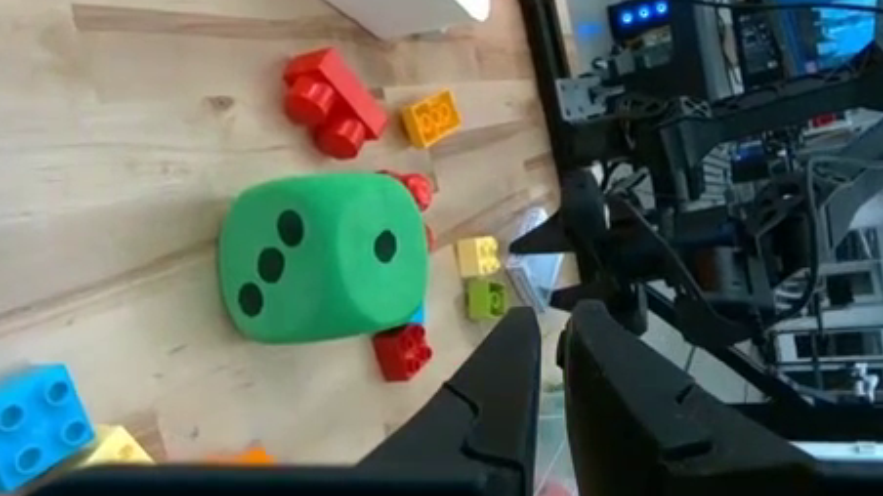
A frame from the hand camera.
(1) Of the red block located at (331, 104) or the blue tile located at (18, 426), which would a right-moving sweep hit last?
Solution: The red block
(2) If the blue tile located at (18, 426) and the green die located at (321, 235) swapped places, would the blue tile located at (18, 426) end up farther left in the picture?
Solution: No
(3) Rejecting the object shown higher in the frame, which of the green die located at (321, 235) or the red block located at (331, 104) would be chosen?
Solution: The green die
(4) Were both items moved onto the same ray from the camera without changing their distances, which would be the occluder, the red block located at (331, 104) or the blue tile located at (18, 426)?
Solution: The blue tile
